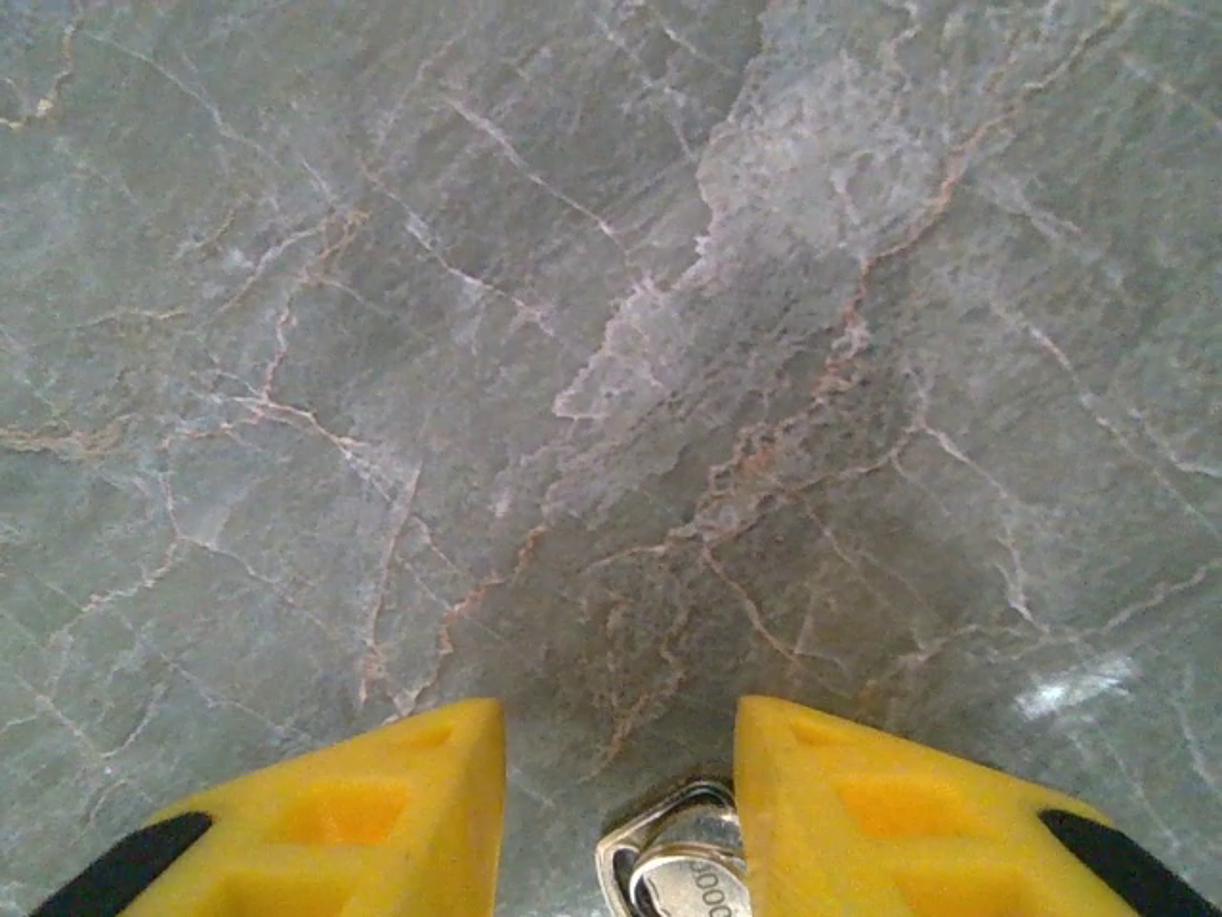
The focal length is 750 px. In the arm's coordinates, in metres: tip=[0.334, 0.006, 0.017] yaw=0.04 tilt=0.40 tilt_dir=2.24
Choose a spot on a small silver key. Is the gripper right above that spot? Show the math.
Small silver key: at (673, 883)
Going straight down, the gripper lands at: (628, 719)
Error right in the picture ≈ 0.006 m
Error up in the picture ≈ -0.023 m
Picture right, in the arm's axes = (cos(yaw), sin(yaw)) = (cos(0.04), sin(0.04)) = (0.999, 0.040)
Picture up, in the arm's axes = (-sin(yaw), cos(yaw)) = (-0.040, 0.999)
Move = error right × picture right + error up × picture up = 0.006 × (0.999, 0.040) + (-0.023) × (-0.040, 0.999) = (0.007, -0.023) m
Target = tip + move = (0.334, 0.006) + (0.007, -0.023) = (0.341, -0.017) m
Length of the move = √(0.007² + (-0.023)²) = 0.024 m
Lined up (within 0.02 m)? 0.024 ≥ 0.02, so no
